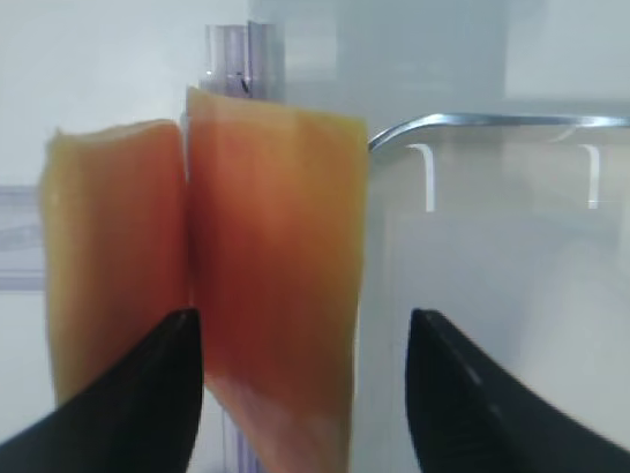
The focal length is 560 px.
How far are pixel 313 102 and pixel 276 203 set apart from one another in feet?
0.27

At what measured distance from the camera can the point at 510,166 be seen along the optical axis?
184 mm

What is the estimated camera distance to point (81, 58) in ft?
0.55

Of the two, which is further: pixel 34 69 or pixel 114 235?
pixel 34 69

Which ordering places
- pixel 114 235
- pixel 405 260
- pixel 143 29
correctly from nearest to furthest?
pixel 114 235
pixel 143 29
pixel 405 260

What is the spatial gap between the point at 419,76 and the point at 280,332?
0.10 meters

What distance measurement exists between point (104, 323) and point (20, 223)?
4.39 inches

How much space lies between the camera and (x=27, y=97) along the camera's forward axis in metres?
0.17

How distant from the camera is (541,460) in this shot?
6.8 centimetres

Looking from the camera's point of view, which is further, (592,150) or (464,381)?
(592,150)

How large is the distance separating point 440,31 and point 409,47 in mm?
10

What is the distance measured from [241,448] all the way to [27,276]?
9.7cm

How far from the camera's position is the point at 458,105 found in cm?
17.7

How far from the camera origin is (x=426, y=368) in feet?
0.34

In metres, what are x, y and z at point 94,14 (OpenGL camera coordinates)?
(-0.066, 0.066, -0.165)

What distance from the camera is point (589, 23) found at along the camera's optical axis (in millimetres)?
169

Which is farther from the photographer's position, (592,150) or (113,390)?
(592,150)

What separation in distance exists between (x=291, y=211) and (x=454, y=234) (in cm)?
10.4

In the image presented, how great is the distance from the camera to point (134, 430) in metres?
0.08

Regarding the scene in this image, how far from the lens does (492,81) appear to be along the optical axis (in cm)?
17.4

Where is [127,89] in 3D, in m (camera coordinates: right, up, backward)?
(-0.058, 0.046, -0.172)

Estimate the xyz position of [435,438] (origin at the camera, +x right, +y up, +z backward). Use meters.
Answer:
(0.021, -0.035, -0.102)

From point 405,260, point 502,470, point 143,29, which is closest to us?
point 502,470
